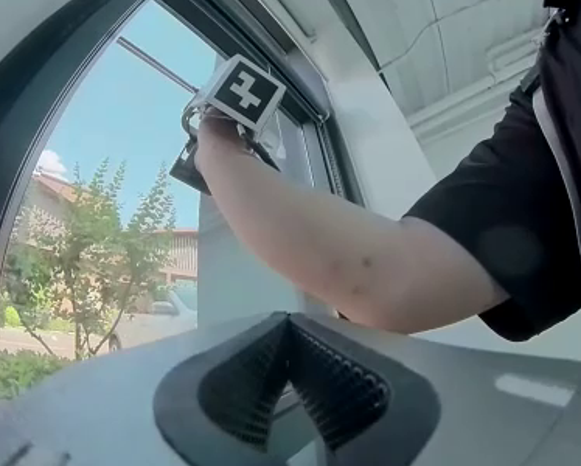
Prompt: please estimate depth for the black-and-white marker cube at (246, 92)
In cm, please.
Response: 20.8 centimeters

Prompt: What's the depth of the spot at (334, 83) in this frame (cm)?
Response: 88.6 centimeters

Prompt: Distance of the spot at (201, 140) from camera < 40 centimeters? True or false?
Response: true

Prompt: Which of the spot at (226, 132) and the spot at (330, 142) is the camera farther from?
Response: the spot at (330, 142)

